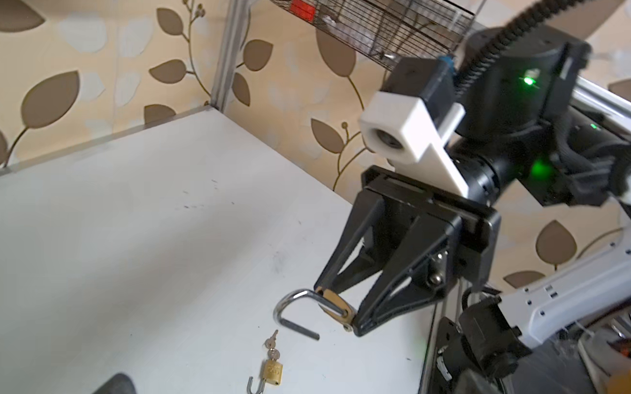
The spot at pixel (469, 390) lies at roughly 88 mm from the camera.
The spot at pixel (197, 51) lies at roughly 776 mm from the camera.
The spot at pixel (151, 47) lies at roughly 652 mm from the camera.
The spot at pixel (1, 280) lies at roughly 376 mm from the camera.
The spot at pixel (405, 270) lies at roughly 197 mm from the camera.
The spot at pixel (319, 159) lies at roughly 889 mm from the camera.
